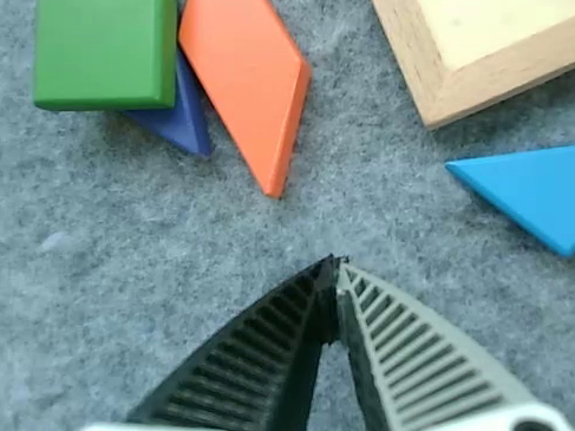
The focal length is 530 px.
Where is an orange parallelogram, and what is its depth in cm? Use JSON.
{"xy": [242, 53], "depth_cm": 12.9}
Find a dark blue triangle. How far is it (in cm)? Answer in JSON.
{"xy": [183, 118], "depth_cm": 13.2}
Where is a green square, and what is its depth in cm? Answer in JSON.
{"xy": [104, 36], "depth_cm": 12.8}
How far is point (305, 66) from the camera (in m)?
0.128
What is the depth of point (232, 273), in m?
0.135
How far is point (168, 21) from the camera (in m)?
0.129
